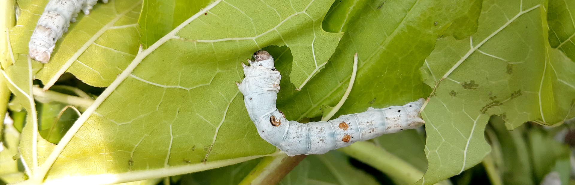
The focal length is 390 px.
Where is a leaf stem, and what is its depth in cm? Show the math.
Pixel: (345, 94)
Edge pixels: (327, 120), (357, 53)
Span in pixels = sqrt((357 - 327)^2 + (120 - 53)^2) = 73 px
Real span: about 2.2 cm
Depth = focal length * real span / span in pixels = 390 * 2.2 / 73 = 11.8 cm
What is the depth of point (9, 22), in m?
0.119
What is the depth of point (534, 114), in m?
0.113
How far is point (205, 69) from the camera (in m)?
0.106
